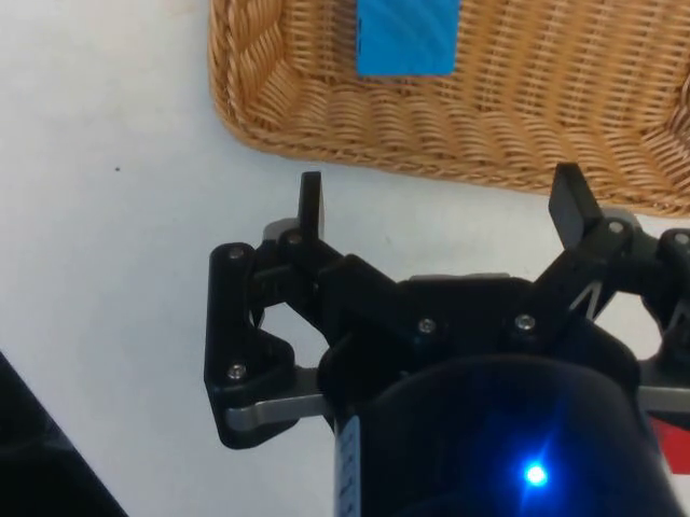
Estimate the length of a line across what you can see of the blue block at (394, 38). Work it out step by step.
Actual size ≈ 4.8 cm
Edges: (357, 38), (456, 38)
Apparent size = 456 − 357 = 99 px
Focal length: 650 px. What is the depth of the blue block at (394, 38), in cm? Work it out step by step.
Depth = focal length × actual size / apparent size = 650 × 4.8 / 99 = 31.5 cm
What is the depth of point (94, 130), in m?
0.423
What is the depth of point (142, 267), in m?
0.480
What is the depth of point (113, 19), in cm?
38.5
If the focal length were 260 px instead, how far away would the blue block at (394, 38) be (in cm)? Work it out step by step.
Depth = focal length × actual size / apparent size = 260 × 4.8 / 99 = 12.6 cm
